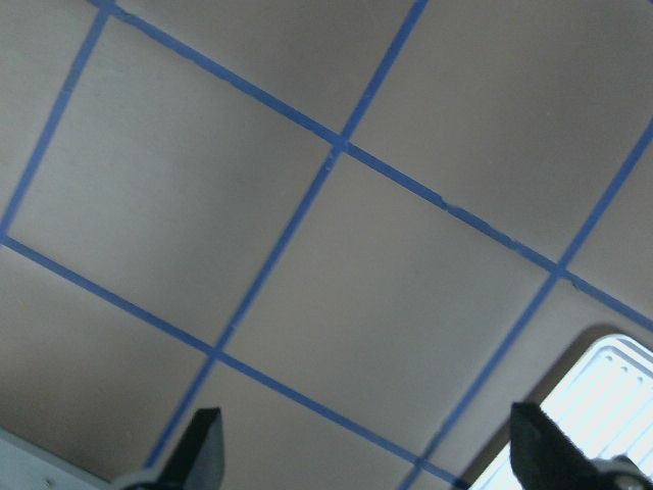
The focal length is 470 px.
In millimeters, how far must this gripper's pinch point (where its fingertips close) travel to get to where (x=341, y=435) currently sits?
352

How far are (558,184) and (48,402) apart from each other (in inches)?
21.65

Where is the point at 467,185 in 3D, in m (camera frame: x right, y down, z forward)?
(0.124, -0.052, 0.433)

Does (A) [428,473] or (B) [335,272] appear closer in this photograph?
(B) [335,272]

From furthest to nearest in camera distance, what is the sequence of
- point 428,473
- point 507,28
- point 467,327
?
point 428,473, point 467,327, point 507,28

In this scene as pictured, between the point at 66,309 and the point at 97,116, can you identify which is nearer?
the point at 97,116

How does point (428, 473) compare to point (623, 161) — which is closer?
point (623, 161)

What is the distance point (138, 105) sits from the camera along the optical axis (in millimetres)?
428

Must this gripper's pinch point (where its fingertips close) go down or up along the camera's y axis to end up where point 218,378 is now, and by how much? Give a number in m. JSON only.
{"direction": "down", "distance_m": 0.077}

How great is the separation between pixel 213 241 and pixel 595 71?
1.236 feet

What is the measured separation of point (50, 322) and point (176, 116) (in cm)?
24.2

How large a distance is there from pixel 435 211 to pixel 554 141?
0.402ft

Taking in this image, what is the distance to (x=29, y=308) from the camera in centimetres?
46.8

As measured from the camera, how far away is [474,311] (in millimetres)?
455

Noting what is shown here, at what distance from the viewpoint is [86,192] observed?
1.458 feet

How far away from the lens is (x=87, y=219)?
44.9 cm

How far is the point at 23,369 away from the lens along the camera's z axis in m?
0.480

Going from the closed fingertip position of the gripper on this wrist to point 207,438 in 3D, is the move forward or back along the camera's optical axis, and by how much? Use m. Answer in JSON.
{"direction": "back", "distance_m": 0.033}

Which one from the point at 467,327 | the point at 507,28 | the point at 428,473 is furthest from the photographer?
the point at 428,473

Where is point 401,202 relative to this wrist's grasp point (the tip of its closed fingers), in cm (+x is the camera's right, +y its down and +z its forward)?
(5.3, -9.7, 27.8)

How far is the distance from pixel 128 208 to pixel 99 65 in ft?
0.427

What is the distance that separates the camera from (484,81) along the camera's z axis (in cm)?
41.6

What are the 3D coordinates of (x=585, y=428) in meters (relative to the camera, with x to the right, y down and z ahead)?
(0.254, 0.187, 0.472)

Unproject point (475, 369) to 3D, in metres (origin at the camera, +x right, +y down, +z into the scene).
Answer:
(0.142, 0.126, 0.466)

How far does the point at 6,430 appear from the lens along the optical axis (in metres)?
0.493

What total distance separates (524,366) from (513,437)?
1.162ft

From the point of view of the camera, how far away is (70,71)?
0.424 m
